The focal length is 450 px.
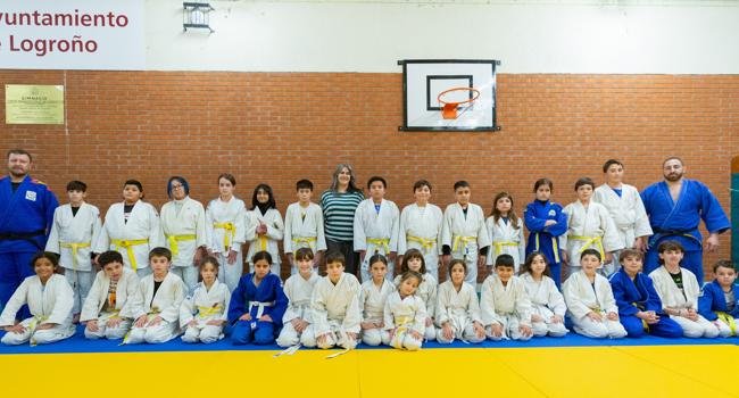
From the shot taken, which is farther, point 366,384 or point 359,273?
point 359,273

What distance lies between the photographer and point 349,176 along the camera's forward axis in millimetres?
5203

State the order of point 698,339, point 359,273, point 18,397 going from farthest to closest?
point 359,273 > point 698,339 > point 18,397

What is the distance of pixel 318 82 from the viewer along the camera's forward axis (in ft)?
20.3

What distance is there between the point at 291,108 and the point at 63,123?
3.06 m

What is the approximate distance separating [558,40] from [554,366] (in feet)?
15.7

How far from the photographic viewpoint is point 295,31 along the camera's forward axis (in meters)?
6.18

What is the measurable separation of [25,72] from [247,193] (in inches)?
132

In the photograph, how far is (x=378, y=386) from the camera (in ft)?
9.74

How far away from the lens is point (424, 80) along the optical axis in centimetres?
619

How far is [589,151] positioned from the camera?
20.7 ft

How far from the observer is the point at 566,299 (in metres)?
4.44

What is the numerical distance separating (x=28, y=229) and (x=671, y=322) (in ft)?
21.6

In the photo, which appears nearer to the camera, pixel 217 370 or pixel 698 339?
pixel 217 370

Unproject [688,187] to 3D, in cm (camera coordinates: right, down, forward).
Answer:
(360, -13, 504)

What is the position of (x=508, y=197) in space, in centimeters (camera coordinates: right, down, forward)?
(156, -2, 499)

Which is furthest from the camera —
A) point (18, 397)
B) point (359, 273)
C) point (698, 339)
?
point (359, 273)

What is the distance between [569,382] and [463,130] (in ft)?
12.7

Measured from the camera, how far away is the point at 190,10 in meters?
6.06

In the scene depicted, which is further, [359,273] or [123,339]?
[359,273]

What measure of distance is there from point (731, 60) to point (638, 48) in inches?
52.6

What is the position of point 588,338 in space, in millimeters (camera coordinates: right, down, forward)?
(2027, 1290, 4129)

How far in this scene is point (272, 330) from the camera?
4.07 metres
